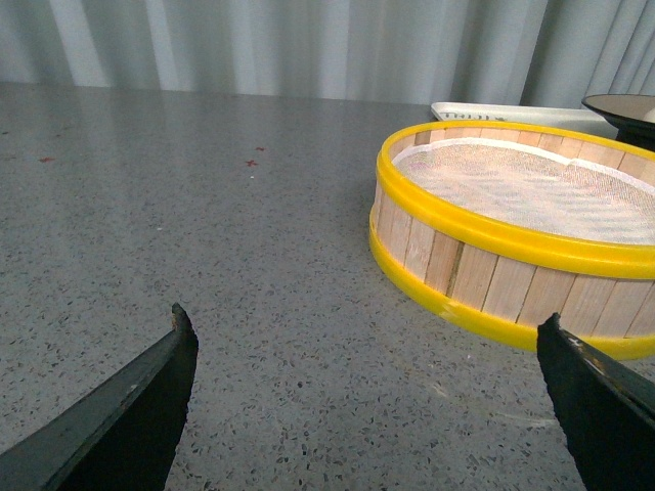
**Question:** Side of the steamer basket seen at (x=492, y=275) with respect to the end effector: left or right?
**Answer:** right

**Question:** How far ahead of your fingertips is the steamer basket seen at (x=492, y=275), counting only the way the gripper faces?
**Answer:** 9.4 cm

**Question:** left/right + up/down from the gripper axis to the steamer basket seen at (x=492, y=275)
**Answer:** 7.5 cm right, 4.4 cm down

